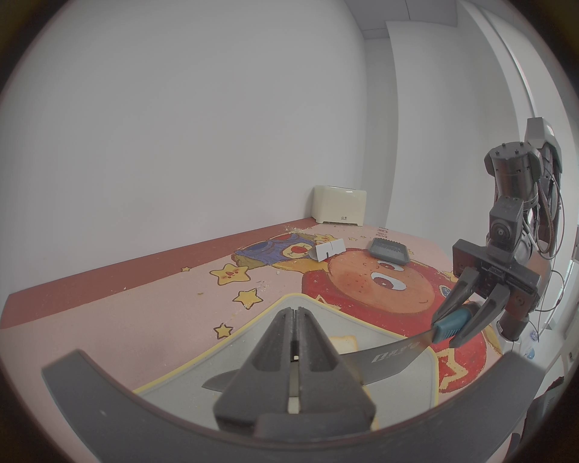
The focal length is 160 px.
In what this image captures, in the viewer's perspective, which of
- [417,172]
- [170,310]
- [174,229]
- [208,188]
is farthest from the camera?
[417,172]

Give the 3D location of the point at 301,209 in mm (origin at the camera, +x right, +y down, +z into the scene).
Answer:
(49, -91, 682)

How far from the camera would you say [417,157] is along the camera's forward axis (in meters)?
1.001

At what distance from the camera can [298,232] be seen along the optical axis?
50.3 cm

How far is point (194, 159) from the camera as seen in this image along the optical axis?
0.943 ft

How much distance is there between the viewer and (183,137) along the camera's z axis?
0.253m

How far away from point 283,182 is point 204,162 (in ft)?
0.940

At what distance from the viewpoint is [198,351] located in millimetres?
108

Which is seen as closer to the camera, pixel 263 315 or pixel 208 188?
pixel 263 315

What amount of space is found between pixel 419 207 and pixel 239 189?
1423 mm

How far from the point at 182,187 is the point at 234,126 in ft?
0.651

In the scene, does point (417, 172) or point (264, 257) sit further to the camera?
point (417, 172)

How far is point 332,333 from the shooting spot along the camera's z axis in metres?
0.146

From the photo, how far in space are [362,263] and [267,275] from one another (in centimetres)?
20.4

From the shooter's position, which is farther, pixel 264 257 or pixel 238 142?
pixel 238 142

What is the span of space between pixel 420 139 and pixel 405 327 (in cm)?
151.0

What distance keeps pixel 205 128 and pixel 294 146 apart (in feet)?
1.107

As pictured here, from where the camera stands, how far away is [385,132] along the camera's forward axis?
1.148 meters

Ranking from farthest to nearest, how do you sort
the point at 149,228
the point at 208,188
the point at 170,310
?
1. the point at 208,188
2. the point at 149,228
3. the point at 170,310

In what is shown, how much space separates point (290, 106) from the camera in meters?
0.465

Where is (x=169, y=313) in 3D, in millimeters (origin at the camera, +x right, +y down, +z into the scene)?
(-139, 96, 141)

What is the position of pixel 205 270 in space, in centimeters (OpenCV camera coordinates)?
(-14.3, 6.7, 24.0)

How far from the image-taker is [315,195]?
69.2cm
